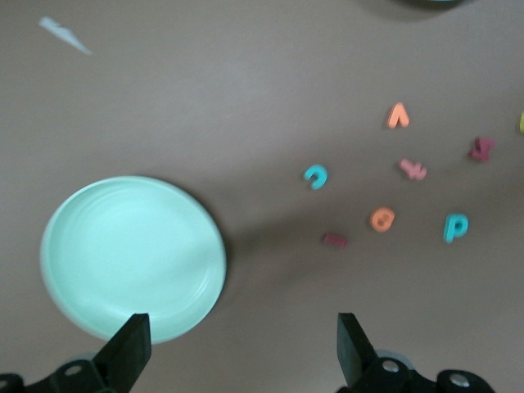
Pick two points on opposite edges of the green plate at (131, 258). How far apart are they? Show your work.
Physical size ≈ 20.1 cm
Opposite edges: (40, 252), (226, 265)
Size in the image = sqrt((226 - 40)^2 + (265 - 252)^2) = 186 px
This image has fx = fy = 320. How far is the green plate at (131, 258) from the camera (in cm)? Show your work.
Depth = focal length * physical size / size in the image = 320 * 20.1 / 186 = 34.6 cm
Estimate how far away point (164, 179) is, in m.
0.357
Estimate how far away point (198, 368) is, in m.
0.406
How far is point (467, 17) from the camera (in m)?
0.339
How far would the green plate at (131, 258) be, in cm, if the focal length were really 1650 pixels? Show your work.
Depth = focal length * physical size / size in the image = 1650 * 20.1 / 186 = 178.3 cm
